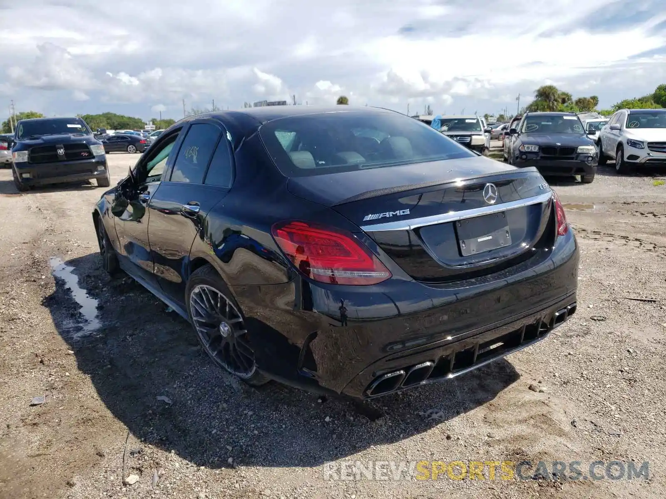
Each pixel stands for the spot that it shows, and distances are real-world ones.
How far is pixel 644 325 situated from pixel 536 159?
867 cm

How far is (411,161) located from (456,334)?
3.76 ft

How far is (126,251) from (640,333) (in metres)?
4.18

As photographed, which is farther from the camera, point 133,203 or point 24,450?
point 133,203

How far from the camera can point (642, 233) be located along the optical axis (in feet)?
22.5

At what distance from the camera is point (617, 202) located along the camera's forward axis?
9.55 metres

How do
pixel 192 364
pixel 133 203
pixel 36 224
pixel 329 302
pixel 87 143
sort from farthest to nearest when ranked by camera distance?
1. pixel 87 143
2. pixel 36 224
3. pixel 133 203
4. pixel 192 364
5. pixel 329 302

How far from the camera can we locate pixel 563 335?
378cm

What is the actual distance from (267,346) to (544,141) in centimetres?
1097

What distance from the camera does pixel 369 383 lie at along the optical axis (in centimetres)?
238

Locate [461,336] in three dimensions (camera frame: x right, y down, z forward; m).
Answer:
(0.61, 0.41, 2.46)

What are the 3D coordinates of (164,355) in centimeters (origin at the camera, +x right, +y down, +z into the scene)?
(-120, 75, 372)

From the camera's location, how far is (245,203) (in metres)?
2.83

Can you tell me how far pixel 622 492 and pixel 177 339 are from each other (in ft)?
9.84

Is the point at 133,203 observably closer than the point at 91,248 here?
Yes

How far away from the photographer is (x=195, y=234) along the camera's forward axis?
3.23 meters

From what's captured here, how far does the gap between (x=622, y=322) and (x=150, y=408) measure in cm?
340

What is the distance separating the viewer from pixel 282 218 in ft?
8.30

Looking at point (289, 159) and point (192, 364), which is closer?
point (289, 159)

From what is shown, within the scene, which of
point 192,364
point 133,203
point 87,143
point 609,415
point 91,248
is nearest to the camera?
point 609,415

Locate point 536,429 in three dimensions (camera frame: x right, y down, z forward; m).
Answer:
(1.05, 0.93, 2.71)

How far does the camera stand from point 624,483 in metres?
2.31

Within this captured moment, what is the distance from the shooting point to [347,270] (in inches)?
91.0
